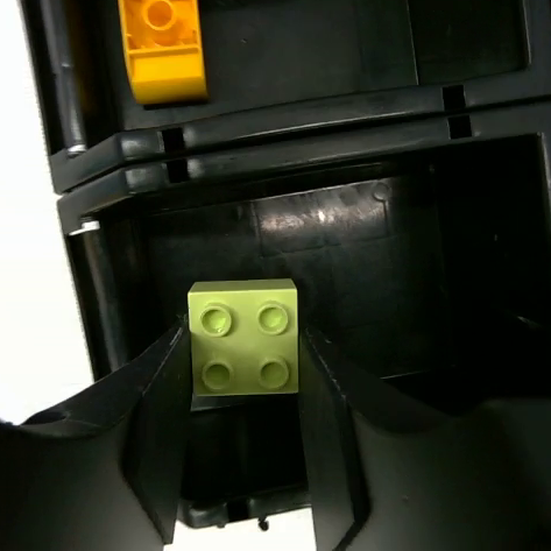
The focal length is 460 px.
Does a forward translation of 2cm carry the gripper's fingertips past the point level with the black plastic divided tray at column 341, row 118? No
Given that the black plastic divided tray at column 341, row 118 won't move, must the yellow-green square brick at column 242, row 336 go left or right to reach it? Right
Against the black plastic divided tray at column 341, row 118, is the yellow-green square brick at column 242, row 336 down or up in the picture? Down
